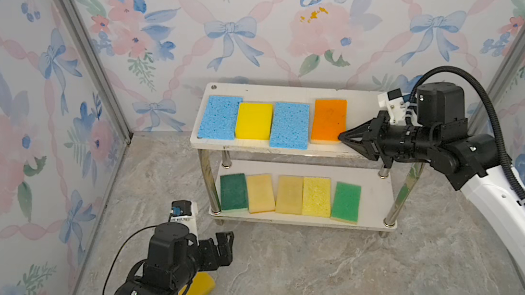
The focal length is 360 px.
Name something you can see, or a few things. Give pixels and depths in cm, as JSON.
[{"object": "bright yellow porous sponge", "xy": [316, 192], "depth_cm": 98.3}, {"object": "small yellow sponge", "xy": [253, 122], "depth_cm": 74.5}, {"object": "dark green scouring sponge", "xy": [233, 186], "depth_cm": 99.4}, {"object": "yellow sponge", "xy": [288, 201], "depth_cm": 96.5}]
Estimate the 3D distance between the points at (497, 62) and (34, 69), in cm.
122.3
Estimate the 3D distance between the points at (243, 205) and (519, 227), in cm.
63.1
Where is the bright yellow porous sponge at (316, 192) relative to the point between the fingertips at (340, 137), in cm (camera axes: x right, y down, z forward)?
-1.9, 12.6, 26.5
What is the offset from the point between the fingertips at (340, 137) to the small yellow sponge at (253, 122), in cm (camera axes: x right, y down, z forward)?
-17.5, -3.3, 2.8
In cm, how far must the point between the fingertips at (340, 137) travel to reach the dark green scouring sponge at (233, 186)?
38.8
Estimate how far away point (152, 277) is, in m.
0.588
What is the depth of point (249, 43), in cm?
101.6
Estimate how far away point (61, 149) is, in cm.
91.2
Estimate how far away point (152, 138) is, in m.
1.229
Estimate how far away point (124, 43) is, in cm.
100.0
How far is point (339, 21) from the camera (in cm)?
96.2
